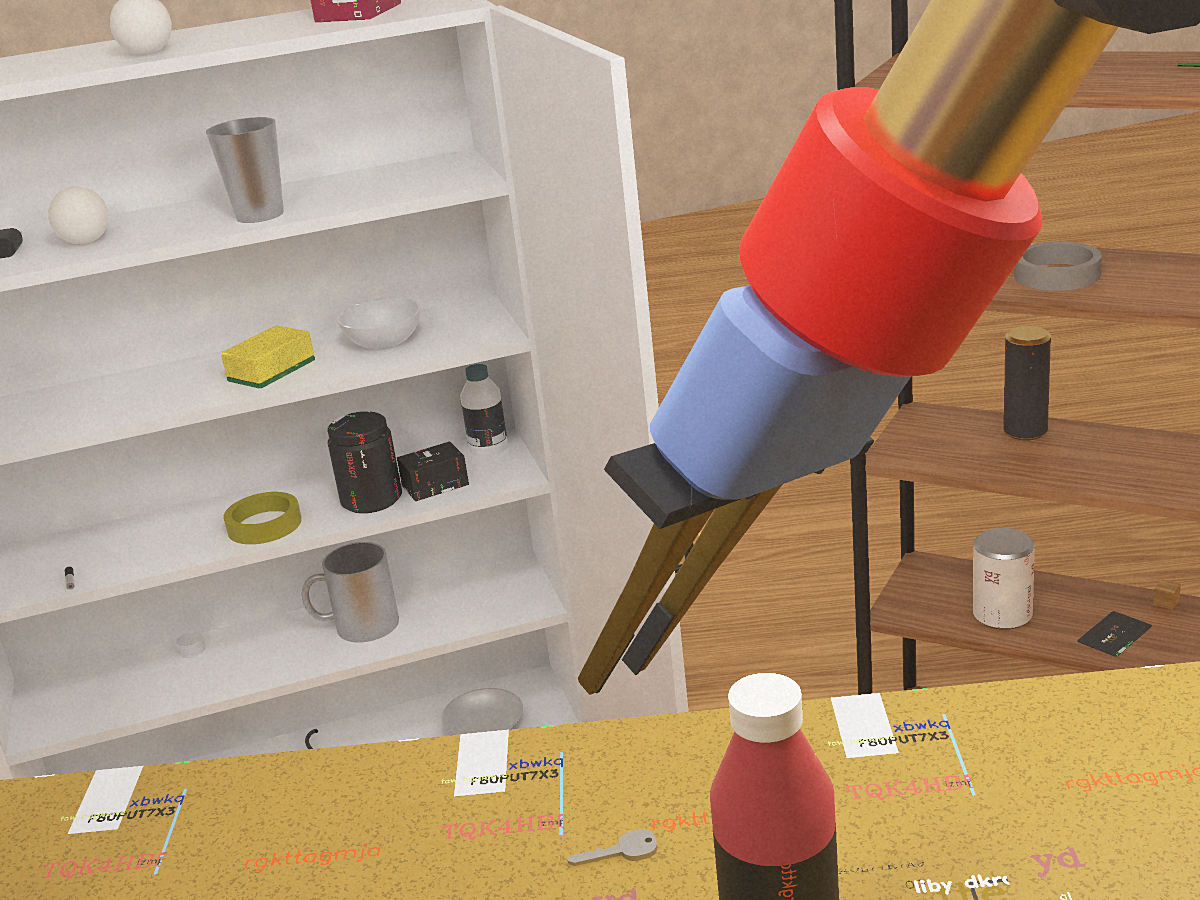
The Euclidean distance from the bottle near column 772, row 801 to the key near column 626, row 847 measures 0.19 metres.
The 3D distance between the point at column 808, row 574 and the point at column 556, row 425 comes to 0.77 metres.
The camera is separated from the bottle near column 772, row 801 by 0.61 metres.
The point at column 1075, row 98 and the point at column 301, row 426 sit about 1.08 metres from each other.
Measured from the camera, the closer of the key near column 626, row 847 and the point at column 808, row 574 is the key near column 626, row 847.
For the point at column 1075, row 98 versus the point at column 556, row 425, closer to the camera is the point at column 1075, row 98.
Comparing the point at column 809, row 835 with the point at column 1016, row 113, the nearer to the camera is the point at column 1016, row 113.
